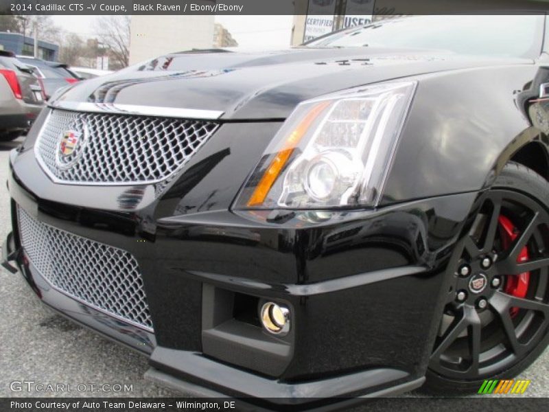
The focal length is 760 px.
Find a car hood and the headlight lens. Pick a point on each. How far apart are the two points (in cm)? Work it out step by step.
Car hood: pixel (260, 78), depth: about 228.7 cm
Headlight lens: pixel (331, 150), depth: about 202.8 cm
Gap across the image: about 30.6 cm
Depth gap = 228.7 - 202.8 = 25.9 cm
Total distance = sqrt(gap across the image^2 + depth gap^2) = sqrt(30.6^2 + 25.9^2) = 40.1 cm
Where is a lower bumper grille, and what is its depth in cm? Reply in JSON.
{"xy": [87, 270], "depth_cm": 235.1}
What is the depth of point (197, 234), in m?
2.017
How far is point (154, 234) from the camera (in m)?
2.074
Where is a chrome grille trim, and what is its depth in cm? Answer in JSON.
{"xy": [121, 147], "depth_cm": 225.0}
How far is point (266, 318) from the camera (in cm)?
205.1
